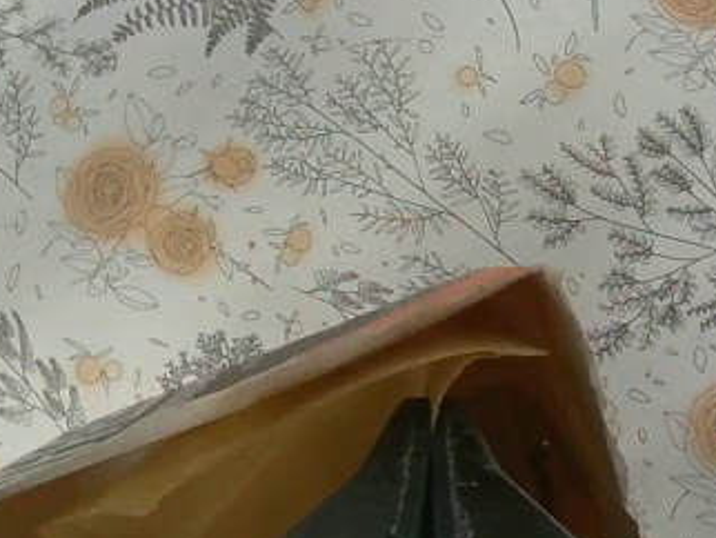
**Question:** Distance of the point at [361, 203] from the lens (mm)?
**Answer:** 367 millimeters, roughly.

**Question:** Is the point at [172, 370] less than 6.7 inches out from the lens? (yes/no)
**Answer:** No

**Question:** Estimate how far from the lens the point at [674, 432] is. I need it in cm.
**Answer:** Around 32.4 centimeters.

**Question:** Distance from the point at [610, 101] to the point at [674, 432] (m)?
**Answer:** About 0.135 meters.

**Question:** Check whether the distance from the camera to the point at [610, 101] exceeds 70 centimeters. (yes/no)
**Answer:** No

